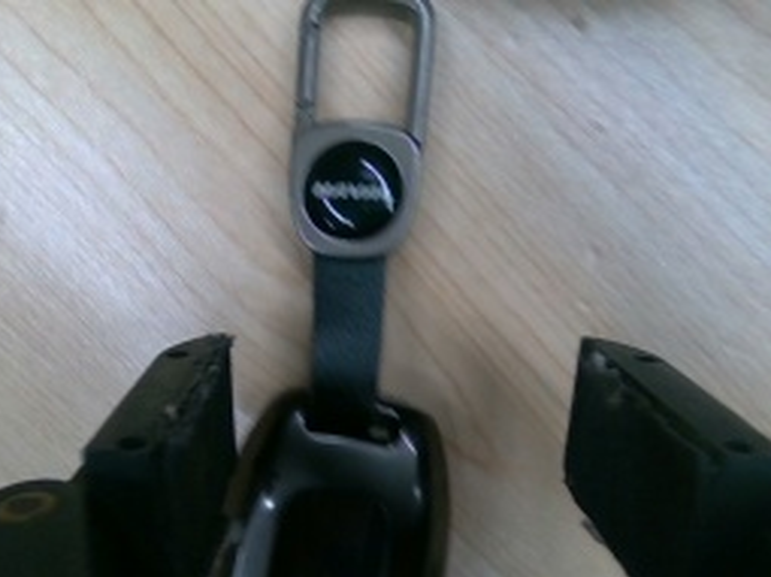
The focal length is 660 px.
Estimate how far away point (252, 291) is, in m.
0.12
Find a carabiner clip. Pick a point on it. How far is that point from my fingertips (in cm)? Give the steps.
Where the fingertips would meet: at (401, 412), depth ~ 11.2 cm
Carabiner clip: at (358, 158), depth ~ 10.1 cm
Ahead = object depth - fingertip depth = 10.1 - 11.2 = -1.1 cm
Right of the fingertips ~ -0.7 cm
Down from the fingertips ~ -4.0 cm
Straight-line distance = sqrt(ahead**2 + right**2 + down**2) = sqrt((-1.1)**2 + (-0.7)**2 + (-4.0)**2) = 4.2 cm
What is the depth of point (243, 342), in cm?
11.9
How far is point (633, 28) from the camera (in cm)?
10.6
